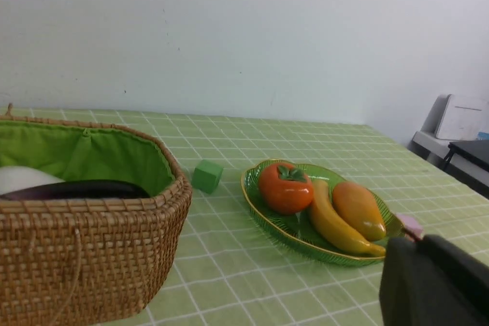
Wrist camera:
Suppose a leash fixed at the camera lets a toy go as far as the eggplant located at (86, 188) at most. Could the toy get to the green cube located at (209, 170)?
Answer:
no
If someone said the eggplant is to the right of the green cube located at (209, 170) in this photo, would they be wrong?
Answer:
yes
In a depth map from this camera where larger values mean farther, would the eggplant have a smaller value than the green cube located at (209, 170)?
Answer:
yes
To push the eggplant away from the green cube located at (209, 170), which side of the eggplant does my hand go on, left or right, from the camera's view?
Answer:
right
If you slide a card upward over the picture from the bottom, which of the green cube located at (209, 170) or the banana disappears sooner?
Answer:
the banana
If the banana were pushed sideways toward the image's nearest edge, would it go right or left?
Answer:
right
